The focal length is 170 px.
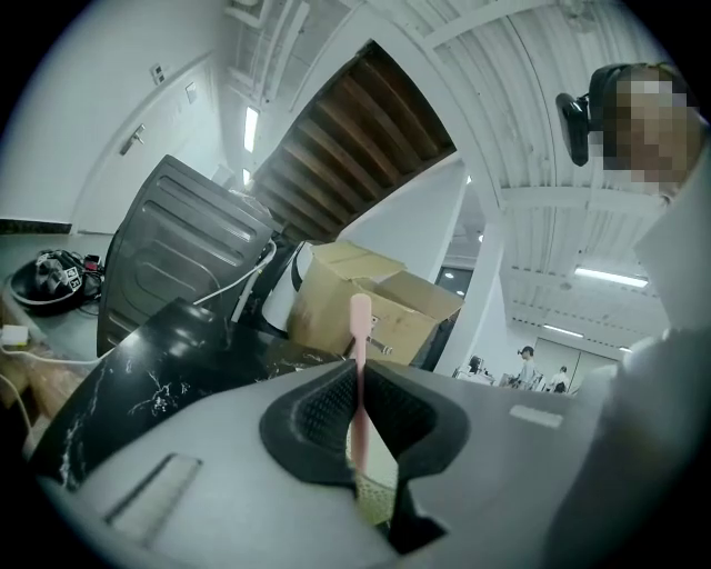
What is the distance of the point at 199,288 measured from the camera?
1.407 feet

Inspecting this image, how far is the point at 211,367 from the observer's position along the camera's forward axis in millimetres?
182

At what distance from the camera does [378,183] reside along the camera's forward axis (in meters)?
1.768

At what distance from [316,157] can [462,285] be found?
222.64 inches

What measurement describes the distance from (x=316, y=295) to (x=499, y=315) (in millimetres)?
5605

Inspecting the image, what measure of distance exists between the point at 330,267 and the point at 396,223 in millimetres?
1232

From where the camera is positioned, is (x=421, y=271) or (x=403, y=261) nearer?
(x=421, y=271)

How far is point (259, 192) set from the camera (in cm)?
176.9

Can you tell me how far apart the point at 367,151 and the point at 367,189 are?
424 millimetres

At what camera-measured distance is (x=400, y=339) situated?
2.165ft

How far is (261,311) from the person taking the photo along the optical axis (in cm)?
136.4

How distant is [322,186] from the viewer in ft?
5.893

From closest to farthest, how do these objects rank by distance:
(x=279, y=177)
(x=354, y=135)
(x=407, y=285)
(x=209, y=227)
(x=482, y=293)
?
1. (x=209, y=227)
2. (x=407, y=285)
3. (x=354, y=135)
4. (x=482, y=293)
5. (x=279, y=177)

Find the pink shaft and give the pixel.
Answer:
(361,332)

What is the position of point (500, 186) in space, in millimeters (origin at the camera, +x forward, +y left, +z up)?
(1307, -1529, 1030)

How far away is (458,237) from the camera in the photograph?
5277 millimetres

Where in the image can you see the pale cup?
[378,491]

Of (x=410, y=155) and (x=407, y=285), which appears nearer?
(x=407, y=285)

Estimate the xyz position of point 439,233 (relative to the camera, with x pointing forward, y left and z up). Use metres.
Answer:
(1.209, -0.650, 0.385)
